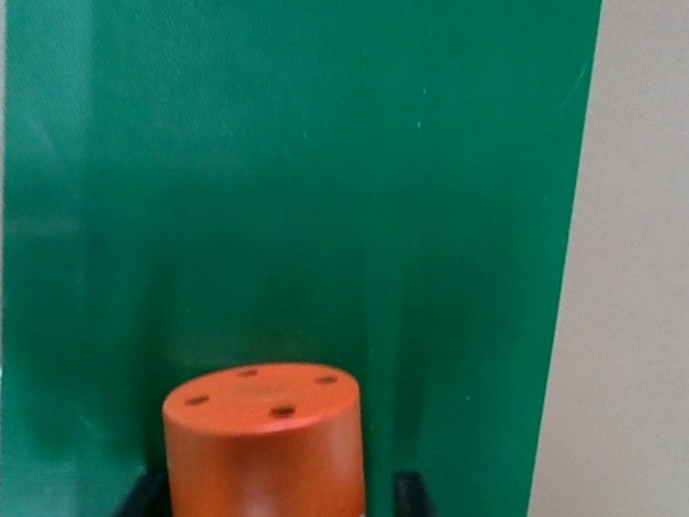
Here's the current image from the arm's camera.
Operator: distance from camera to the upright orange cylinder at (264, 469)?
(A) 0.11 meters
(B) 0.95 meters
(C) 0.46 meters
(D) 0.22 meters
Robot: (A)
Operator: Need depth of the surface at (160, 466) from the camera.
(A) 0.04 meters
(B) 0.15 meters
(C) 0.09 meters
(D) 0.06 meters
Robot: (B)
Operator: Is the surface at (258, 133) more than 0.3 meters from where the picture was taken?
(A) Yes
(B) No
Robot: (B)
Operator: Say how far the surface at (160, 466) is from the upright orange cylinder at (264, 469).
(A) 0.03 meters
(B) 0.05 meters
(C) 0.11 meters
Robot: (B)
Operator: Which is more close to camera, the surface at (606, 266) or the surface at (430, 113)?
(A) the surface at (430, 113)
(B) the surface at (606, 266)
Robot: (A)
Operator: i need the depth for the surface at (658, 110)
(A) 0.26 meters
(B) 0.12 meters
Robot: (A)
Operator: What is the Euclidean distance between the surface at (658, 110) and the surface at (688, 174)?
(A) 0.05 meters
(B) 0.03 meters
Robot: (B)
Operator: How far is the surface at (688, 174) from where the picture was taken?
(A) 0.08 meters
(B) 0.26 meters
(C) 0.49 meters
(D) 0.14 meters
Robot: (B)
